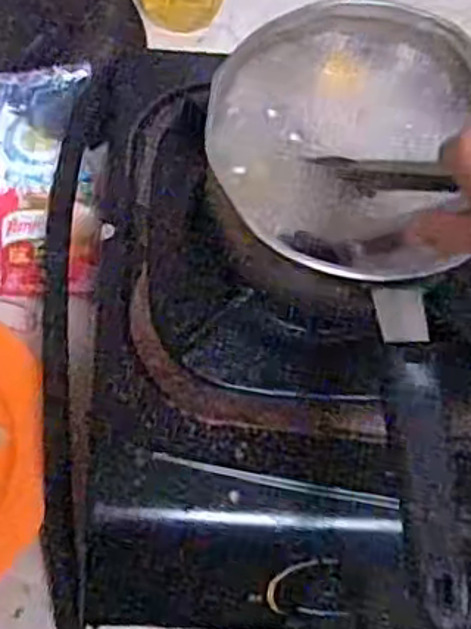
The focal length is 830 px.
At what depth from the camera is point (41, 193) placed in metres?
0.602

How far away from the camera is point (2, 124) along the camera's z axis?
60.6 centimetres

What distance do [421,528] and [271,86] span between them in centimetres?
28.0

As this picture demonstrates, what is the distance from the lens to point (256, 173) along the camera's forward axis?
445 mm

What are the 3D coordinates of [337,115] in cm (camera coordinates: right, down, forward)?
(5.8, -11.3, 47.0)

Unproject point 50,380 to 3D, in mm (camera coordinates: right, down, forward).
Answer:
(-124, 44, 547)

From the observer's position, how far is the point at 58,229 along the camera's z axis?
576mm

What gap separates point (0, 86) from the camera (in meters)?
0.603

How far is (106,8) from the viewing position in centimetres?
67.4

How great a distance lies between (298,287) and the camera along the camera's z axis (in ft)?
1.707

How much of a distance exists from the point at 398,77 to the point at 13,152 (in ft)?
0.949

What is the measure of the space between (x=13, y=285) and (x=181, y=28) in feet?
0.958

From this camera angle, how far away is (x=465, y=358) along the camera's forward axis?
0.524m

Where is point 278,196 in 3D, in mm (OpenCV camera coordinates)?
(23, -63, 440)

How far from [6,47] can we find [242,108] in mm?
244

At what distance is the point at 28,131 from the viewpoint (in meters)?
0.610

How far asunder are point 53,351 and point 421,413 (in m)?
0.238

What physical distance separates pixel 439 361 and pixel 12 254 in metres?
0.308
